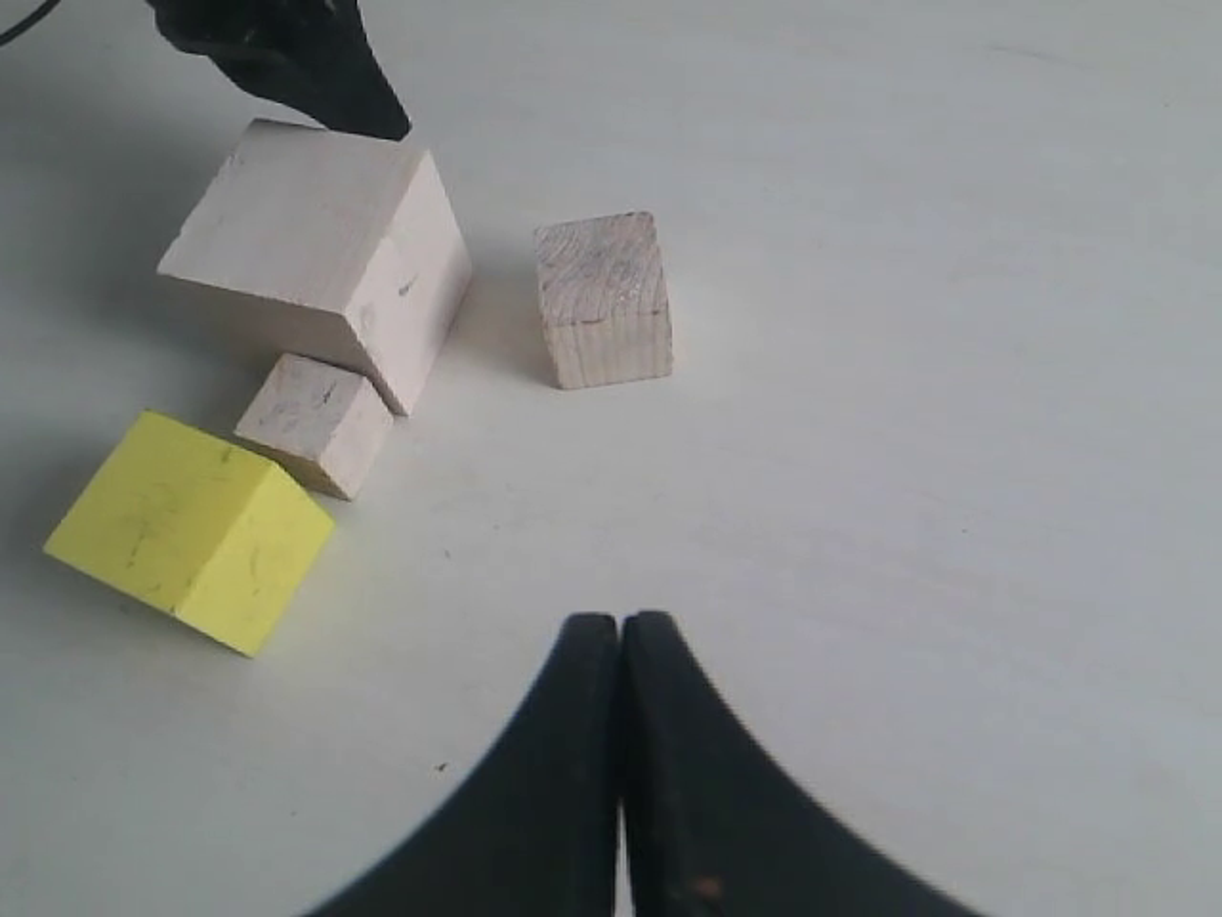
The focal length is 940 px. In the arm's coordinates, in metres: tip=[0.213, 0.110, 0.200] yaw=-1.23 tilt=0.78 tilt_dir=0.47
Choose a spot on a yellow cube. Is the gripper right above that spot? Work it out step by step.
Yellow cube: pixel (193, 524)
Spot straight below the gripper: (681, 780)
Offset right in the picture ≈ -0.163 m
Offset up in the picture ≈ 0.079 m
Picture right, in the arm's axes = (cos(yaw), sin(yaw)) = (cos(-1.23), sin(-1.23)) = (0.334, -0.942)
Picture up, in the arm's axes = (-sin(yaw), cos(yaw)) = (0.942, 0.334)
Move = offset right × picture right + offset up × picture up = -0.163 × (0.334, -0.942) + 0.079 × (0.942, 0.334) = (0.020, 0.180) m
Goal = tip + move = (0.213, 0.110) + (0.020, 0.180) = (0.233, 0.290) m
Length of the move = √(0.020² + 0.180²) = 0.181 m
Lined up (within 0.02 m)? 0.181 ≥ 0.02, so no
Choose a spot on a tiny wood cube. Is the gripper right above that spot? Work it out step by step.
Tiny wood cube: pixel (604, 304)
Spot straight below the gripper: (681, 780)
Offset right in the picture ≈ -0.023 m
Offset up in the picture ≈ 0.167 m
Picture right, in the arm's axes = (cos(yaw), sin(yaw)) = (cos(-1.23), sin(-1.23)) = (0.334, -0.942)
Picture up, in the arm's axes = (-sin(yaw), cos(yaw)) = (0.942, 0.334)
Move = offset right × picture right + offset up × picture up = -0.023 × (0.334, -0.942) + 0.167 × (0.942, 0.334) = (0.150, 0.077) m
Goal = tip + move = (0.213, 0.110) + (0.150, 0.077) = (0.363, 0.187) m
Length of the move = √(0.150² + 0.077²) = 0.169 m
Lined up (within 0.02 m)? 0.169 ≥ 0.02, so no
